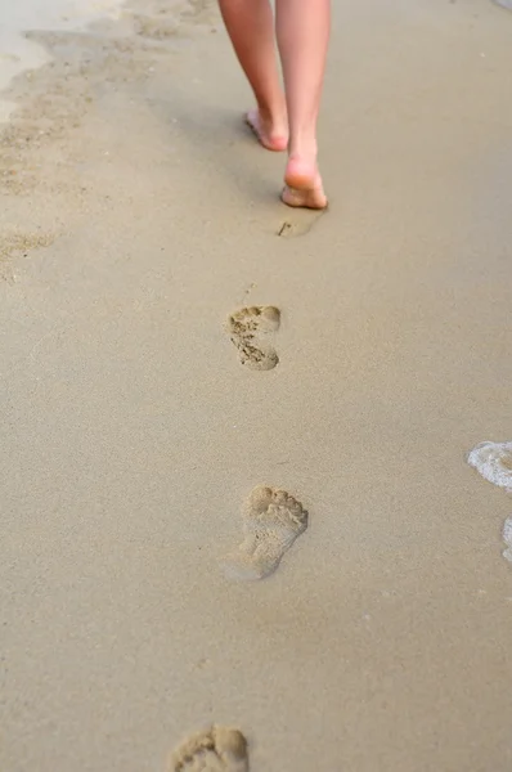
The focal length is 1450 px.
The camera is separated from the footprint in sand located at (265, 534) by 275.1 cm.
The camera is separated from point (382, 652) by 252.5 cm.
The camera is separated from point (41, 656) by 250.5 cm.
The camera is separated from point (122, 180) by 386.9 cm.
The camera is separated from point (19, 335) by 320.7 cm.
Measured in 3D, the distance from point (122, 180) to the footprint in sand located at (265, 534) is 144.2 cm.
